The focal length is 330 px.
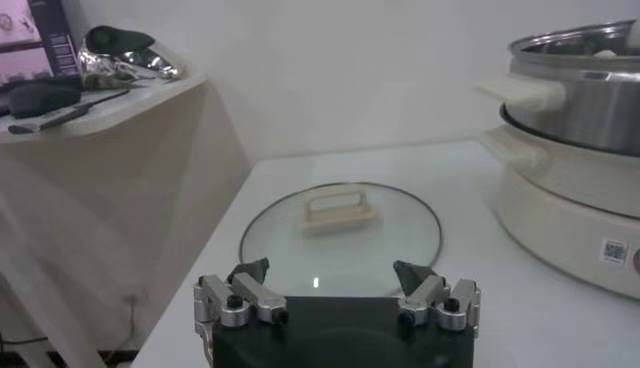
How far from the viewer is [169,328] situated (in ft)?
1.168

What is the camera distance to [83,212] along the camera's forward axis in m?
0.871

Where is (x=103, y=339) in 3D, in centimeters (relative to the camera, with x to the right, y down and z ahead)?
(-75.6, 53.3, 112.7)

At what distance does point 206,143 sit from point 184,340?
0.502 metres

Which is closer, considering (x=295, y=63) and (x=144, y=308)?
(x=295, y=63)

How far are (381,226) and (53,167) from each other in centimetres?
83.6

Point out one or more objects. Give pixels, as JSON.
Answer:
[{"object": "glass lid", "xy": [340, 234]}]

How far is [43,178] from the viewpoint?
2.719 ft

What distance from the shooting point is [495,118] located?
2.214 feet

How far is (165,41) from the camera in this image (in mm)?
654

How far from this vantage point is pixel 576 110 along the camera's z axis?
277 millimetres

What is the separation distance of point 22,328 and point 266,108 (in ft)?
3.148

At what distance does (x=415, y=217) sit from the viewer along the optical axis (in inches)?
18.73

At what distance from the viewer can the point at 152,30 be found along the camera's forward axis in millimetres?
647

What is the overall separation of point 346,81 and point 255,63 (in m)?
0.187

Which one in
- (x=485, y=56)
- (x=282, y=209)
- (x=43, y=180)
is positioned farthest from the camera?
(x=43, y=180)

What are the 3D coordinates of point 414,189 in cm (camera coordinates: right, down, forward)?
(15.5, 0.7, 54.9)

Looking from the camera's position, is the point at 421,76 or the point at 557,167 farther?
the point at 421,76
